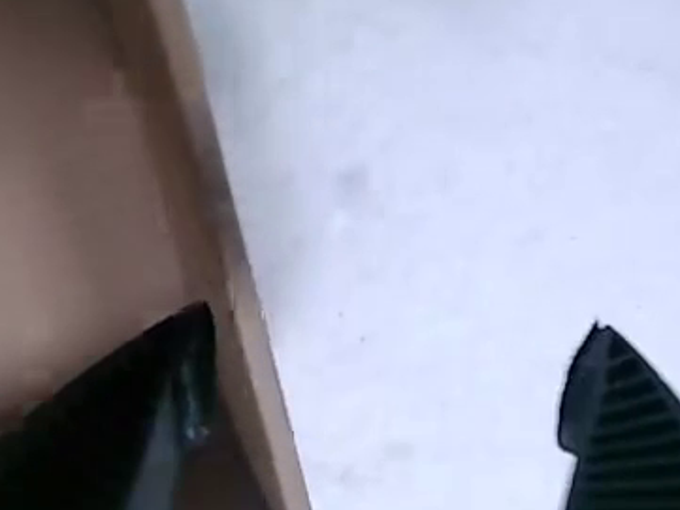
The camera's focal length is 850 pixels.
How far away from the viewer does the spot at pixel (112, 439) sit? Maybe 104 millimeters.
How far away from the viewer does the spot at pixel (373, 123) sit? Maybe 189 millimeters.
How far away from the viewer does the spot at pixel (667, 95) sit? Maybe 211 millimeters.
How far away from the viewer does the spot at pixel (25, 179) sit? Maybe 168 millimeters.
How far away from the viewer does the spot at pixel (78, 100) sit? Maybe 167 millimeters.
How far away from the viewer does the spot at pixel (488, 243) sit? Maybe 209 millimeters.
